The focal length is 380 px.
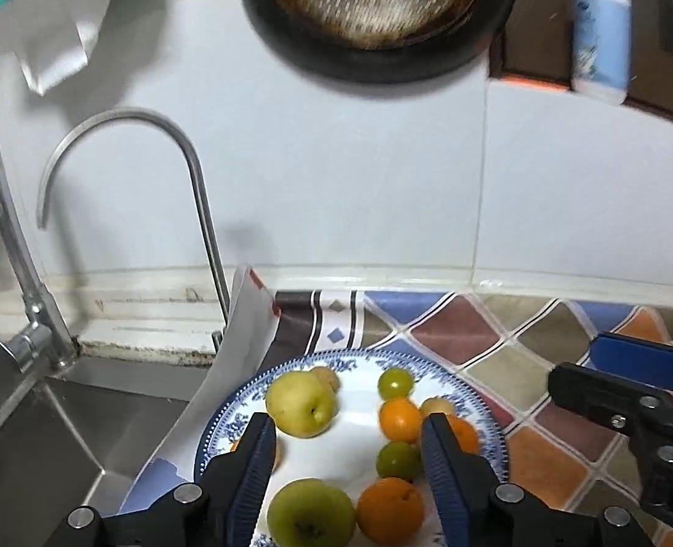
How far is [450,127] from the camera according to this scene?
303 millimetres

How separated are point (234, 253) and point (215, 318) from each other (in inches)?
3.04

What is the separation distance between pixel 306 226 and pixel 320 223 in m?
0.015

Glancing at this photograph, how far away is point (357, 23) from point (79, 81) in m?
0.314

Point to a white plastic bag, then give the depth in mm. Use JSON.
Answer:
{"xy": [242, 338], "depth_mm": 310}

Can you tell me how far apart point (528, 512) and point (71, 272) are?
1.862 ft

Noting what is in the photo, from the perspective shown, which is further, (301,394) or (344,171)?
(344,171)

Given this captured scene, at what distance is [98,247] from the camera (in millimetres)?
416

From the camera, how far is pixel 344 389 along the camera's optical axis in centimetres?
29.9

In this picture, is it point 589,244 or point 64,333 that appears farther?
point 64,333

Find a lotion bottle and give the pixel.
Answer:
(602, 24)

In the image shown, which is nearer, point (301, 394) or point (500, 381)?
point (301, 394)

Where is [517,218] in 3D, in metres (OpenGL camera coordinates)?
(0.170, 0.057, -0.328)

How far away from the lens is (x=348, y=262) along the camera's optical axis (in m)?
0.378

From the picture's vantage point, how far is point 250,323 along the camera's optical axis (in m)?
0.328

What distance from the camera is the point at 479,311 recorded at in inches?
13.51

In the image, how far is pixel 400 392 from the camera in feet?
0.900

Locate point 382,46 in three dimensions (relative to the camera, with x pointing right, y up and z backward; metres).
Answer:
(0.033, 0.175, -0.250)

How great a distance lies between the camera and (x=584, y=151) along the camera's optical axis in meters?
0.285
